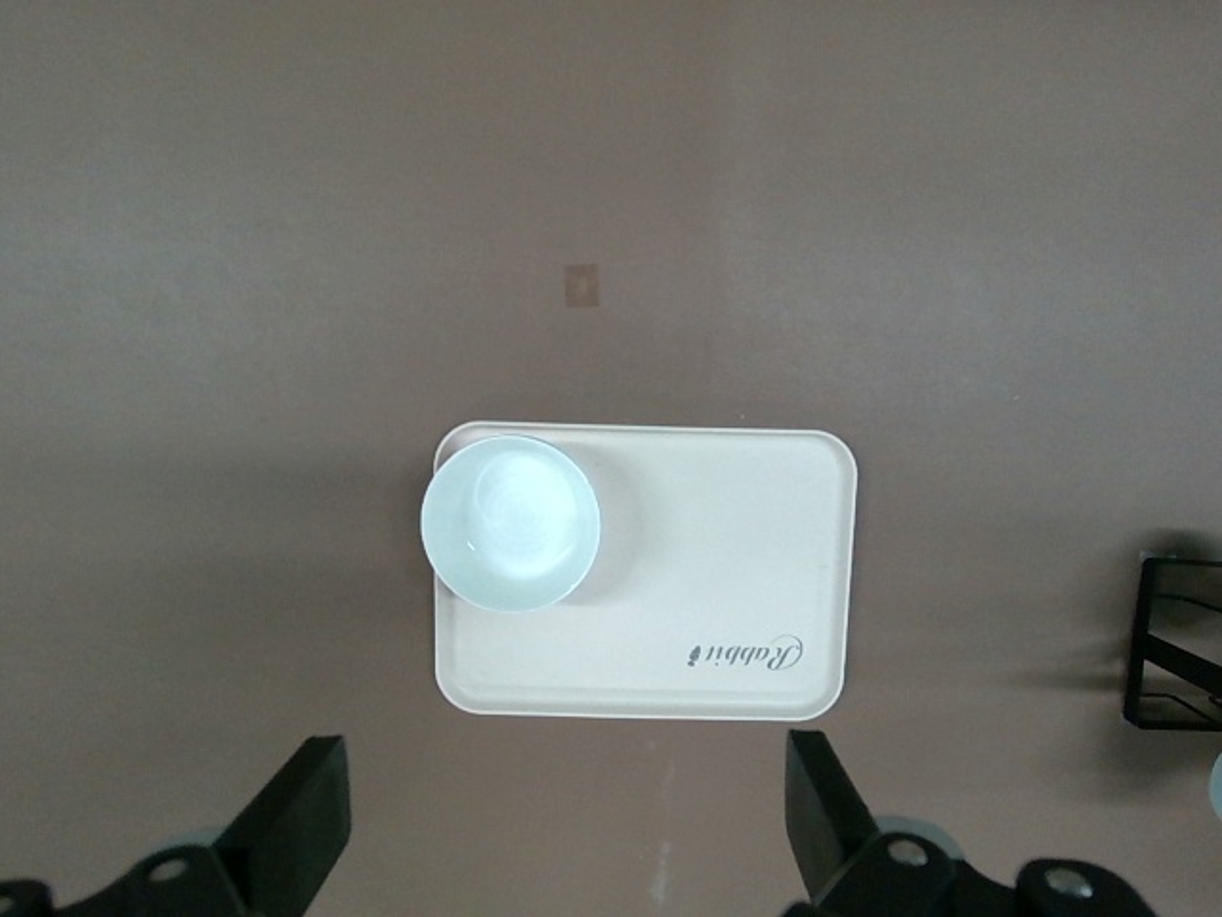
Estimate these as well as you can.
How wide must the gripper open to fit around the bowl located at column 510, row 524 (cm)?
11.8 centimetres.
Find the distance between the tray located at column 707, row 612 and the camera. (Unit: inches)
21.9 inches.
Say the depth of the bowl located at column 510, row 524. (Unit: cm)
53.1 centimetres.
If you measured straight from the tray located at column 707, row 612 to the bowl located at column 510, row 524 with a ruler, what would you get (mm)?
161 millimetres.
